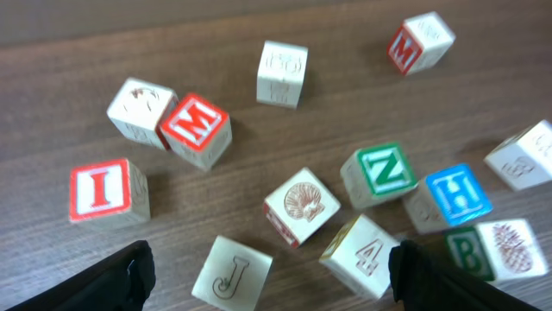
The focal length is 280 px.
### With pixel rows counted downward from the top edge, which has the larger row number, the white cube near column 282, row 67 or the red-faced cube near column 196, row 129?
the red-faced cube

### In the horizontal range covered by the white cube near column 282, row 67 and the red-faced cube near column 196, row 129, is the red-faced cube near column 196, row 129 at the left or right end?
left

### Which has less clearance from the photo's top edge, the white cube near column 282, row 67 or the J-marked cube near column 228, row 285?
the white cube

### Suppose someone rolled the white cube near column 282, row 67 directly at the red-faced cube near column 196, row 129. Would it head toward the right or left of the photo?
left

